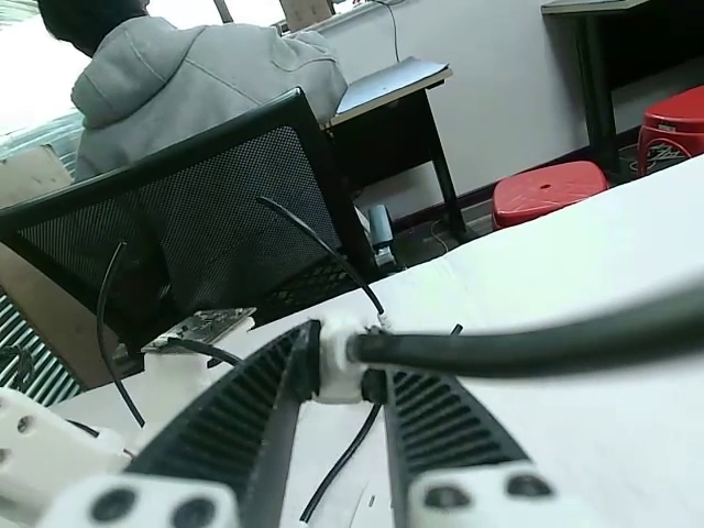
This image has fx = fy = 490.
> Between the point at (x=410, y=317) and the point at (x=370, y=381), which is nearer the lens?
point at (x=370, y=381)
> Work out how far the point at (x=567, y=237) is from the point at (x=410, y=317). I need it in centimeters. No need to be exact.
15
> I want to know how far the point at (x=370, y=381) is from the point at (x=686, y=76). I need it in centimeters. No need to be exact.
218
